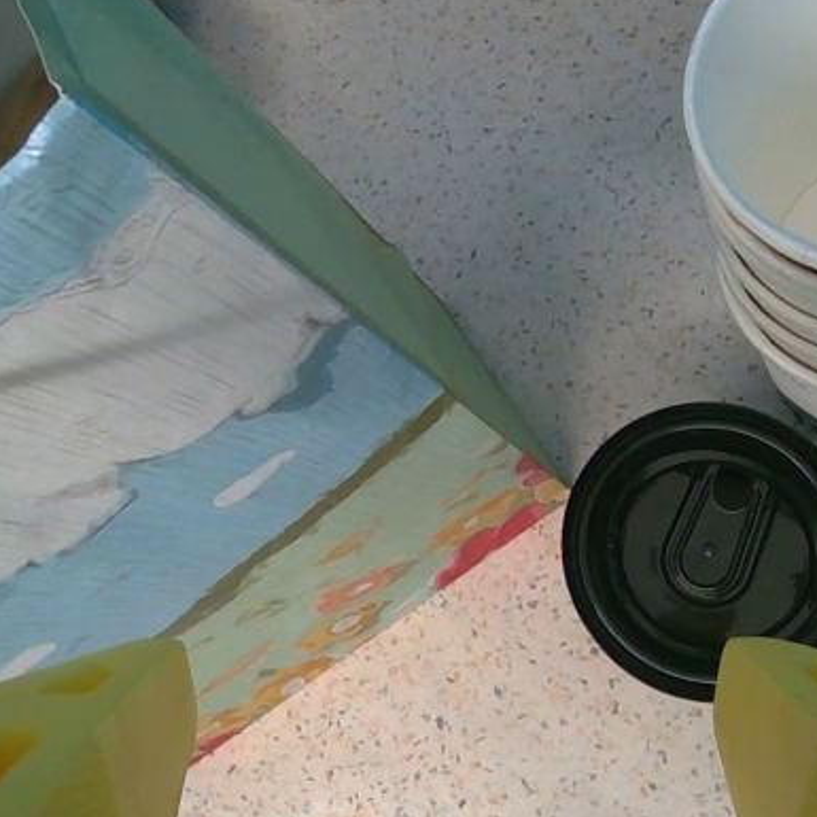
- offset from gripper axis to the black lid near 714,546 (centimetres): right: 9 / down: 10
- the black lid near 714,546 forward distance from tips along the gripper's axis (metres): 0.15
